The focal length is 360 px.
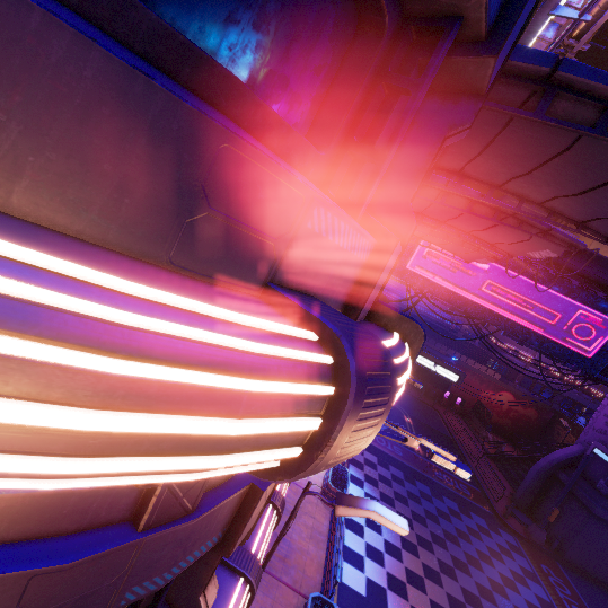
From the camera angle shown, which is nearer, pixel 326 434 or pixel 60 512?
pixel 326 434

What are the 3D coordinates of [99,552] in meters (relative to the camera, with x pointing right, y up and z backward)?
(-1.17, -1.41, -2.07)

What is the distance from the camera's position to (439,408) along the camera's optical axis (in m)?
43.4

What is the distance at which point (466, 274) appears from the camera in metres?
22.9

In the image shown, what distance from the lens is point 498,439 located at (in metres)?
43.2

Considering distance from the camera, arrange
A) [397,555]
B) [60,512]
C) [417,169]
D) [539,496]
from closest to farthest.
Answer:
[60,512] < [417,169] < [397,555] < [539,496]

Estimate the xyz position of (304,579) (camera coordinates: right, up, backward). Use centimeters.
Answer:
(-2, -911, -1230)

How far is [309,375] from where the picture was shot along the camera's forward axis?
151 cm

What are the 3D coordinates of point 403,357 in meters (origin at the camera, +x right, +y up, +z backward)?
(0.72, -0.38, -2.65)

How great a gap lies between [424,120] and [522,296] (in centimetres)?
2271

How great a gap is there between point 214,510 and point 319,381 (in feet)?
6.41

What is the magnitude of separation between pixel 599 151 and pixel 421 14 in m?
3.87

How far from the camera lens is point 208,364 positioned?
1.15 m

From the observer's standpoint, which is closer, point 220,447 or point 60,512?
point 220,447

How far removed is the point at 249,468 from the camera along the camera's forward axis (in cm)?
157

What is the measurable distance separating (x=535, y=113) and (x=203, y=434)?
4826 millimetres

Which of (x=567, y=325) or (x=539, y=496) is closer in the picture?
(x=567, y=325)

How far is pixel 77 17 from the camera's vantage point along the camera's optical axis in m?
1.36

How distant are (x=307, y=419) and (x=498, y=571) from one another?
23417mm

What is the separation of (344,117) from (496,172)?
5444mm

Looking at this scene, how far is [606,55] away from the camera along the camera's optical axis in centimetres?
5923

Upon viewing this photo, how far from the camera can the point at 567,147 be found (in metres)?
5.15

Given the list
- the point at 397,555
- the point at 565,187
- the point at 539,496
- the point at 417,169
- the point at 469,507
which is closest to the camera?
the point at 417,169
